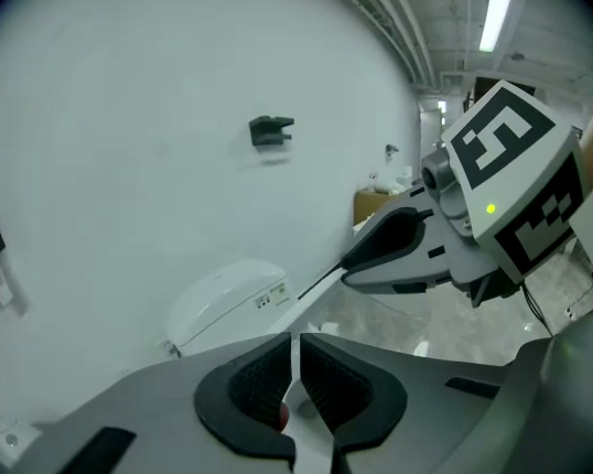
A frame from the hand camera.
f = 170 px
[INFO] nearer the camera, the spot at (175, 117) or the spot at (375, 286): spot at (375, 286)
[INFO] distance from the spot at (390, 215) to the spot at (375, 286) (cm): 6.9
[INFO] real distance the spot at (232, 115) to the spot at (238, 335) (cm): 75.9
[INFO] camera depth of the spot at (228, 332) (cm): 38.0
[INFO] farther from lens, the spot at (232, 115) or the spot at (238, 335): spot at (232, 115)
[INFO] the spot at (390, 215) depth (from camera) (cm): 14.9
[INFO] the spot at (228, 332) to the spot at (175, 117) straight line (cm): 68.2
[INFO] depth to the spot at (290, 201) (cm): 85.5
